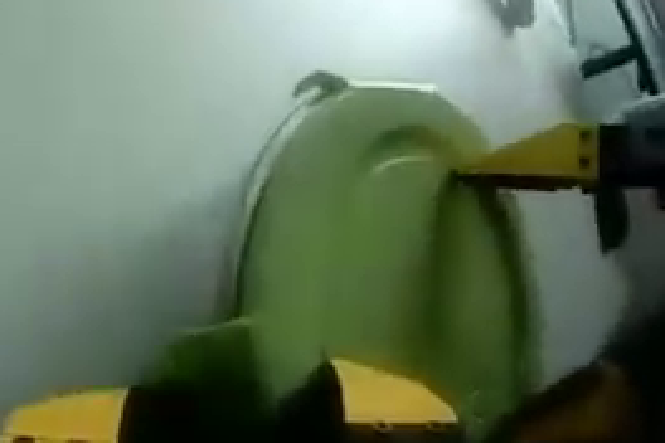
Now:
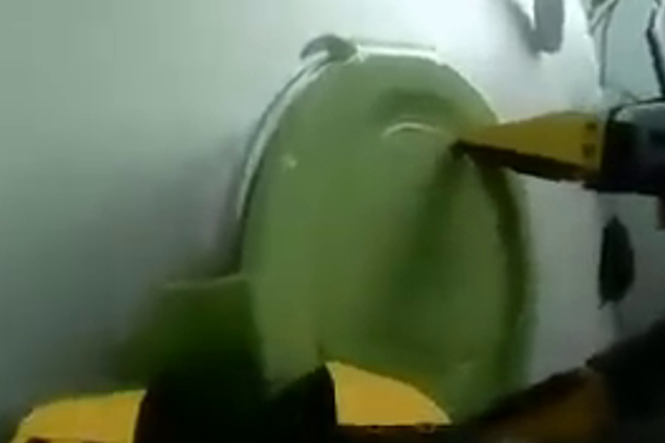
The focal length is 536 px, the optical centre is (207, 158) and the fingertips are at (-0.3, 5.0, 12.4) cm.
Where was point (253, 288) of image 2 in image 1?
[256, 330]
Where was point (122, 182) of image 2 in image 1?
[121, 237]
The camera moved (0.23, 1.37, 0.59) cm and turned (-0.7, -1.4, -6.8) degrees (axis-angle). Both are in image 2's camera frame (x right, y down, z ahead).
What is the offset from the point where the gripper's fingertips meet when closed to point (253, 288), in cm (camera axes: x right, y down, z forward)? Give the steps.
In image 1: (256, 330)
Lens distortion: too large to triangulate
Estimated depth ≈ 13.3 cm
Right of the camera = (x - centre x) × depth / focal length = (253 - 207) × 13.3 / 536 = 1.1 cm
Down from the camera = (y - centre y) × depth / focal length = (288 - 158) × 13.3 / 536 = 3.2 cm
From the fingertips = (right, down, depth) - fingertips = (1.1, 3.2, 13.3) - (-0.3, 5.0, 12.4) = (1.4, -1.8, 0.9) cm
Is that point where the fingertips would close? maybe
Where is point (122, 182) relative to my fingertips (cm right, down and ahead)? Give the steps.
In image 1: (121, 237)
Lens distortion: small
With the camera's turn undone = (121, 237) rotated by (0.7, 1.4, 6.8) degrees = (126, 220)
Disparity in y = 220 - 182 = 38 px
Pixels from centre = 220 - 158 = 62 px
Depth = (focal length × move down - pixels from centre × move ahead) / disparity = (536 × 1.37 - 62 × 0.59) / 38 = (734.32 - 36.58) / 38 = 697.74 / 38 = 18.4 cm
Right of the camera = (x - centre x) × depth / focal length = (122 - 207) × 18.4 / 536 = -2.9 cm
Down from the camera = (y - centre y) × depth / focal length = (182 - 158) × 18.4 / 536 = 0.8 cm
From the fingertips = (right, down, depth) - fingertips = (-2.9, 0.8, 18.4) - (-0.3, 5.0, 12.4) = (-2.6, -4.2, 6.0) cm
Is that point where the fingertips would close? no
